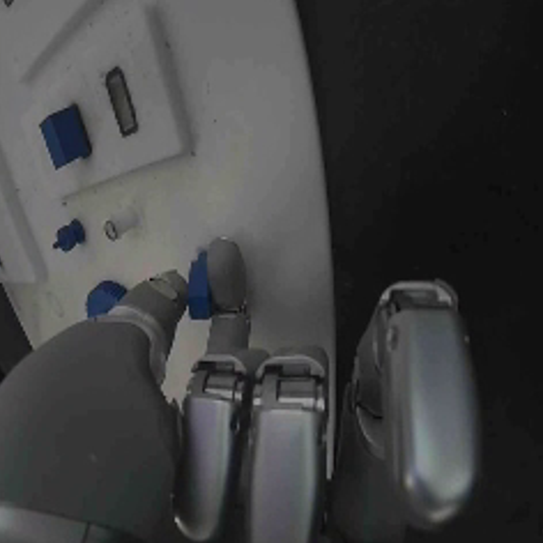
- Looking at this photo, what's the depth of point <176, 155>? (Unit: cm) Round it.
= 12
- i need the depth for point <270, 56>
(Unit: cm) Round it.
= 10
- Point <74, 189> farther than point <51, 17> by? (Unit: cm) Round it.
= 4
- i need the depth for point <284, 176>
(Unit: cm) Round it.
= 11
- Can you tell how far point <226, 196> is from the camera? (Unit: cm) Round it.
= 12
- Could you estimate how far point <415, 233> is from the camera? (Unit: cm) Round it.
= 11
